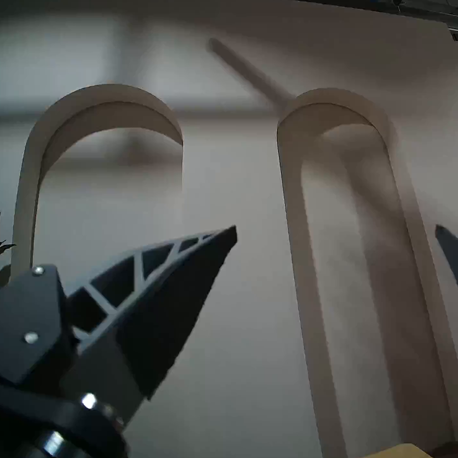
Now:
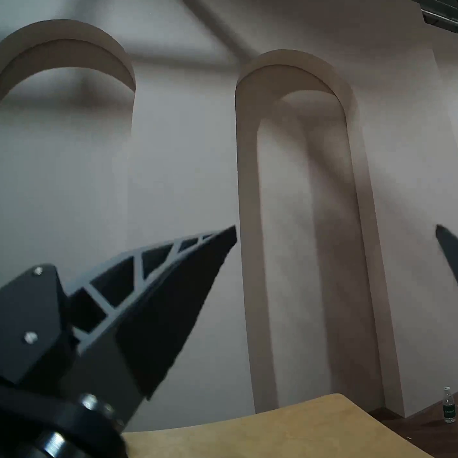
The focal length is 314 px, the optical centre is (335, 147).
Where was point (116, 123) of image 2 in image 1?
[167, 178]
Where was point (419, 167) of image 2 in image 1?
out of view
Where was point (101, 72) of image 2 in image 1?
[149, 130]
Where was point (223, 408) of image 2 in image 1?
[289, 452]
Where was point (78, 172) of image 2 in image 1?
[134, 227]
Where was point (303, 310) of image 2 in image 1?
[363, 349]
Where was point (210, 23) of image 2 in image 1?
[246, 72]
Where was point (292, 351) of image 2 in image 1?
[355, 391]
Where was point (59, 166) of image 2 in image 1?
[115, 222]
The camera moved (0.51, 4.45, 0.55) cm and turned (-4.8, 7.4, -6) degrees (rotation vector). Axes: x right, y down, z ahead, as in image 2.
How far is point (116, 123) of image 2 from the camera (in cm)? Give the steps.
Same point in image 1: (167, 178)
Lens distortion: too large to triangulate
Depth by eye ≈ 152.8 cm
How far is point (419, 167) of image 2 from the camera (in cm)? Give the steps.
Same point in image 1: out of view, so can't triangulate
Depth by eye ≈ 215.3 cm
